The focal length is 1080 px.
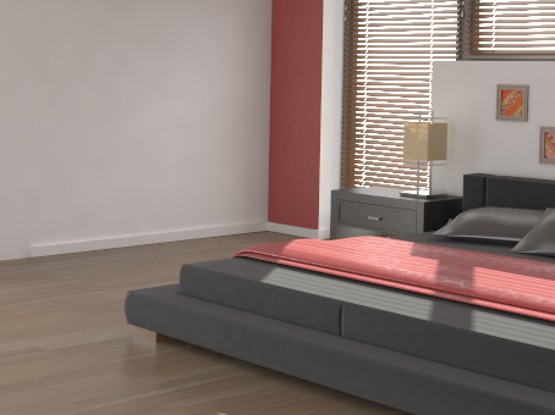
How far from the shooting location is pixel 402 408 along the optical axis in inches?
138

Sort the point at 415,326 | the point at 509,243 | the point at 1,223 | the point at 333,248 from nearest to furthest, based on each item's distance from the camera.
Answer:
the point at 415,326
the point at 333,248
the point at 509,243
the point at 1,223

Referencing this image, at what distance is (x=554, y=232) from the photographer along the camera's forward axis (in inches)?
194

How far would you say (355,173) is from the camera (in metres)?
7.26

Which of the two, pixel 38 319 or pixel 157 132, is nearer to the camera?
pixel 38 319

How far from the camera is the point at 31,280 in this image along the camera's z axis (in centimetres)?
570

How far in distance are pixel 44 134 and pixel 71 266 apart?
0.83 meters

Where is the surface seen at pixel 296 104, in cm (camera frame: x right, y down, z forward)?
(13, -71, 738)

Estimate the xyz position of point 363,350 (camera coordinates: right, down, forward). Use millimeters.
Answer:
(287, 477, 3688)

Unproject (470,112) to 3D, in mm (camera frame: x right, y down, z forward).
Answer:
(1100, -544, 6216)

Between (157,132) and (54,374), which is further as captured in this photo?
(157,132)

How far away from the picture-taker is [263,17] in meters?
7.44

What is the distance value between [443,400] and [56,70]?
12.3ft

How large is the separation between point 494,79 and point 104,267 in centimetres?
243

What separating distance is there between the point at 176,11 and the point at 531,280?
11.8 feet

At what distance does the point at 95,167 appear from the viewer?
6621 millimetres

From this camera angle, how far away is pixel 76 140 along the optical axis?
21.3 ft

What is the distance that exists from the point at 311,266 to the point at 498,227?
122cm

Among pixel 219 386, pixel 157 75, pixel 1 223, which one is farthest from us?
pixel 157 75

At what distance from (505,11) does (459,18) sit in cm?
37

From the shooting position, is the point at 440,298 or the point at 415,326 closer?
the point at 415,326

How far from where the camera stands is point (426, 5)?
675cm

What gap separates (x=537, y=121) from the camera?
5.90 meters
